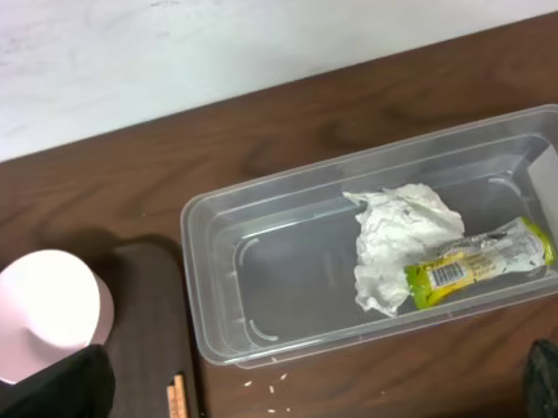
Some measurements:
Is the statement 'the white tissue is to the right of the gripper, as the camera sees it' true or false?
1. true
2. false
1. true
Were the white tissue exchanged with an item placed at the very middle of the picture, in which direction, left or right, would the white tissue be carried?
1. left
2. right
1. left
